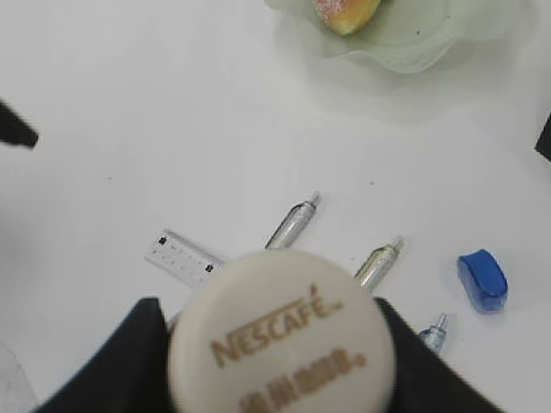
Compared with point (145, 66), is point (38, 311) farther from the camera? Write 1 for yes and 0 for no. 0
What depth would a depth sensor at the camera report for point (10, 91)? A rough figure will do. Looks like 0.59 meters.
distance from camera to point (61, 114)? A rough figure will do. Looks like 0.56 meters.
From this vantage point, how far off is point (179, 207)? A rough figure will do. Approximately 0.50 meters.
